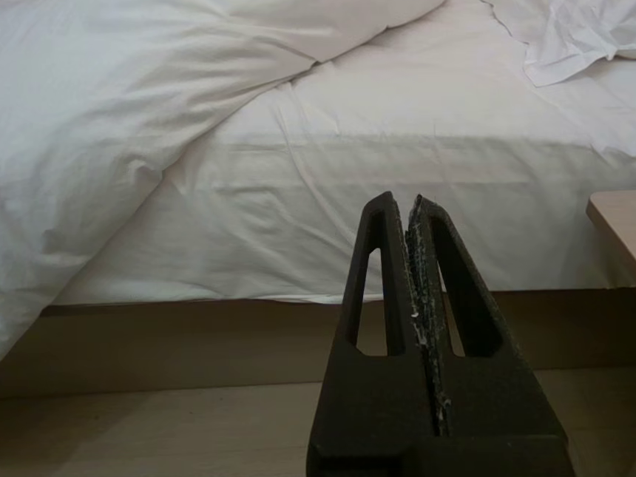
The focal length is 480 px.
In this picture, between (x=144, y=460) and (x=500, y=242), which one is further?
(x=144, y=460)

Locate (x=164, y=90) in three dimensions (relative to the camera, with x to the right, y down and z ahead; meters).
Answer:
(-0.162, -0.157, 0.524)

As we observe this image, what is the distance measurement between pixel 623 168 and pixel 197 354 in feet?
2.39

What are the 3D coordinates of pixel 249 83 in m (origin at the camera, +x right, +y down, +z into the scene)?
(-0.079, -0.181, 0.569)

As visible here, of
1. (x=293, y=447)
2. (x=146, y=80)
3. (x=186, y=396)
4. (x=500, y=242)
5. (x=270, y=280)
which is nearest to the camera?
(x=146, y=80)

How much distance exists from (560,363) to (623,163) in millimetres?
523

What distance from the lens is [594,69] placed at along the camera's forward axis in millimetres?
568

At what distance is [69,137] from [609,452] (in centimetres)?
91.4

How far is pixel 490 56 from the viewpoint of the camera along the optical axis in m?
0.65

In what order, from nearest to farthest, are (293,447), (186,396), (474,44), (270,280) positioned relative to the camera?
(270,280), (474,44), (293,447), (186,396)

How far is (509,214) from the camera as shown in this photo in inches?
21.74

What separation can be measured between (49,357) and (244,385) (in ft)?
1.10

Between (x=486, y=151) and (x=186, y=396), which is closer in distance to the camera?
(x=486, y=151)

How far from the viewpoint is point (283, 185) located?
1.862 ft

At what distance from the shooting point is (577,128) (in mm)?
508

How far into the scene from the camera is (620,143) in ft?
1.64

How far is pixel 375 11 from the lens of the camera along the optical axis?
2.180 ft

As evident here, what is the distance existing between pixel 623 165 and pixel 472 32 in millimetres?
363

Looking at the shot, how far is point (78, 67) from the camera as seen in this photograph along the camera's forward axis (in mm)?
526

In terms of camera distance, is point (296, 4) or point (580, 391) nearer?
point (296, 4)

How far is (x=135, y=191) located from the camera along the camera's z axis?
55.4 centimetres

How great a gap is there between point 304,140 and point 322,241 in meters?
0.13

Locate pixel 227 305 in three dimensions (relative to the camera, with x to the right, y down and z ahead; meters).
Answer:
(-0.146, 0.109, 0.802)
